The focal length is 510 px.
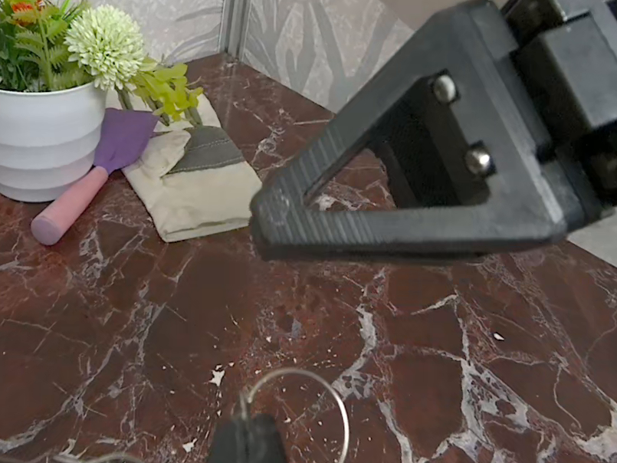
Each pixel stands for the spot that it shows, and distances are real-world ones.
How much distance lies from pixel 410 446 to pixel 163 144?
34.9cm

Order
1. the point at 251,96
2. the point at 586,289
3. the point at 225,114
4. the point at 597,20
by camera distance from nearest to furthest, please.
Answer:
the point at 597,20 → the point at 586,289 → the point at 225,114 → the point at 251,96

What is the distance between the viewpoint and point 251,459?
85mm

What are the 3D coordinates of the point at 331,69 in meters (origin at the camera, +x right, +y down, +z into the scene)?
(0.033, -0.233, 0.775)

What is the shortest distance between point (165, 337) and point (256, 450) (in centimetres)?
31.8

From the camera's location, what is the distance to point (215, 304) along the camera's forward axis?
0.42m

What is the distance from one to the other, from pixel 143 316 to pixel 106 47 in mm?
199

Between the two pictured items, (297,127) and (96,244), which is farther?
(297,127)

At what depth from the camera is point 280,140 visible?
0.63 meters

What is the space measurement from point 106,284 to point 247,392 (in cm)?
13.8

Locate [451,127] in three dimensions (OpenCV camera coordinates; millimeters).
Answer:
(40, -28, 150)

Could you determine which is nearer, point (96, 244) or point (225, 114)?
point (96, 244)

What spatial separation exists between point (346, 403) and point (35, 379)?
0.696 feet

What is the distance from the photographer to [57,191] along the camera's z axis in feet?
1.48

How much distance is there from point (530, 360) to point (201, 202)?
1.015ft

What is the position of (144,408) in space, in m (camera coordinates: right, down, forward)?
(-0.109, 0.106, 0.344)

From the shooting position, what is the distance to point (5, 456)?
0.30 meters

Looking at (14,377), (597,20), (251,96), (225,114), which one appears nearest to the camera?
(597,20)

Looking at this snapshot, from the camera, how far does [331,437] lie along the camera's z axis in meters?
0.37

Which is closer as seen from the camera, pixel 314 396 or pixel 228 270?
pixel 314 396

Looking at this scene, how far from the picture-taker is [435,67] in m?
0.15

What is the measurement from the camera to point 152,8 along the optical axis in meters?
0.70

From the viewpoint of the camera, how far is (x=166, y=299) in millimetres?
413
